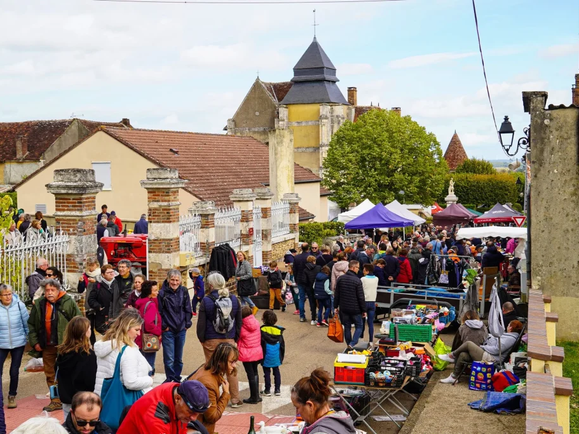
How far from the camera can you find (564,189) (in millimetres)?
12082

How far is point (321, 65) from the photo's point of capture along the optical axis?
62.9m

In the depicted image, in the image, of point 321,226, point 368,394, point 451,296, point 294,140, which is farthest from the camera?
point 294,140

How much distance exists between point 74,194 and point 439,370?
6.90 m

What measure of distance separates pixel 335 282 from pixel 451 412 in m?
4.84

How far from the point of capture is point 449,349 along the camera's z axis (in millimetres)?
11270

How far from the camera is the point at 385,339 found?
10.0 meters

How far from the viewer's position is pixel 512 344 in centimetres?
1011

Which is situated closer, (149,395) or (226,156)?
(149,395)

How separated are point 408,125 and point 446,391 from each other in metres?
37.1

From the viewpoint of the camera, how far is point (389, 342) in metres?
9.94

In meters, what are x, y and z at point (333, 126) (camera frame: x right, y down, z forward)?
(4.12, -8.41, 61.82)

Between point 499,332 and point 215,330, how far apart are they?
4582 millimetres

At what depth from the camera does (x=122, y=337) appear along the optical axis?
616cm

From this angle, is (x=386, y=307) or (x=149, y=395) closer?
(x=149, y=395)

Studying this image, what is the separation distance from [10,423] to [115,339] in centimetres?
296

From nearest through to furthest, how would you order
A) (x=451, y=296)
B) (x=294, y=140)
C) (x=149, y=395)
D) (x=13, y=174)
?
(x=149, y=395), (x=451, y=296), (x=13, y=174), (x=294, y=140)

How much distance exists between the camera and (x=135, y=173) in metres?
24.2

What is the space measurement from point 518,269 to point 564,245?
4.43 m

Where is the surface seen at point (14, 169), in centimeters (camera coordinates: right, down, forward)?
(-1917, -332, 4670)

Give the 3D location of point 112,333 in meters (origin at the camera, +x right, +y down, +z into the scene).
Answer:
(-1.64, 1.08, 6.20)

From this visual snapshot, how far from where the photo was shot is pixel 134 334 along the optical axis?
6.22 m
